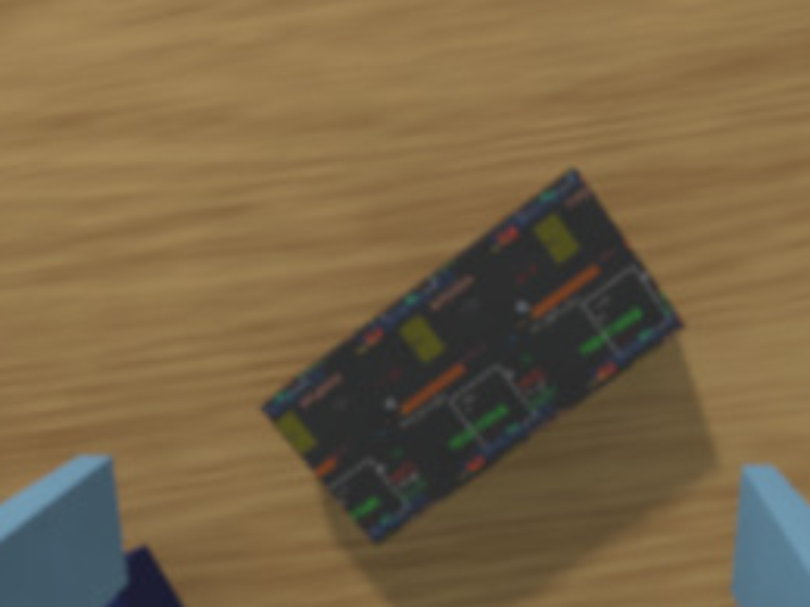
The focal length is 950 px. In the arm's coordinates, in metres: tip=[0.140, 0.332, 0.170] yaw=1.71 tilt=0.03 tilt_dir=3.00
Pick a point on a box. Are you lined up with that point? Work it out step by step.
Box: at (475, 359)
Where the gripper would land: (480, 333)
Error right in the picture: about -0.001 m
Error up in the picture: about -0.009 m
Picture right, in the arm's axes = (cos(yaw), sin(yaw)) = (cos(1.71), sin(1.71)) = (-0.139, 0.990)
Picture up, in the arm's axes = (-sin(yaw), cos(yaw)) = (-0.990, -0.139)
Move = error right * picture right + error up * picture up = -0.001 * (-0.139, 0.990) + (-0.009) * (-0.990, -0.139) = (0.009, 0.000) m
New position = tip + move = (0.140, 0.332) + (0.009, 0.000) = (0.149, 0.332) m
Distance to move = sqrt(0.009^2 + 0.000^2) = 0.009 m
Lined up (within 0.02 m)? 0.009 < 0.02, so yes
